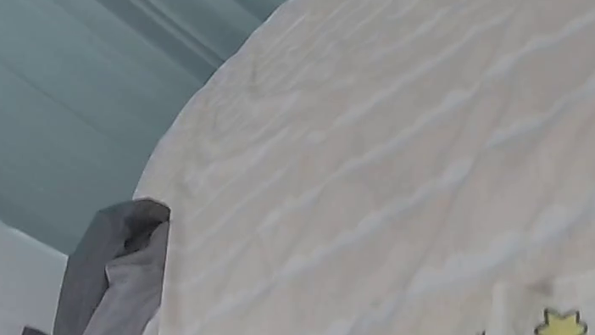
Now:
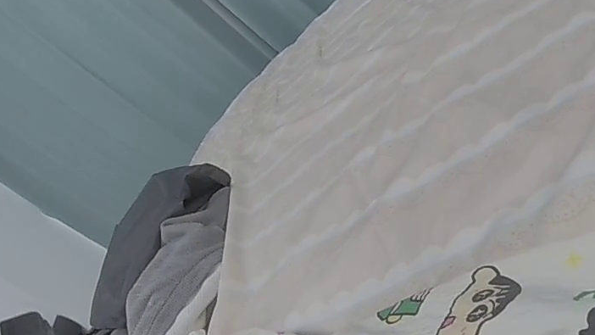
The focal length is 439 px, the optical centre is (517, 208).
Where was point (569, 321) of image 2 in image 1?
out of view
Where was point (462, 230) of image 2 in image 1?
[335, 320]
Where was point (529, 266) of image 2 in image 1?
out of view
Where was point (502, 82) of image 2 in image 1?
[381, 162]
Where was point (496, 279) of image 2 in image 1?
out of view
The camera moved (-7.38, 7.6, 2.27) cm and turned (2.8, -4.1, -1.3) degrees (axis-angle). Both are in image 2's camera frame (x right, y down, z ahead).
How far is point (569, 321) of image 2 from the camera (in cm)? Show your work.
Match in image 1: out of view, so can't triangulate
Depth ~ 16.5 cm
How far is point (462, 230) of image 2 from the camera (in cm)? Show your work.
Match in image 1: (335, 320)
Lens distortion: too large to triangulate
Depth ~ 26.9 cm
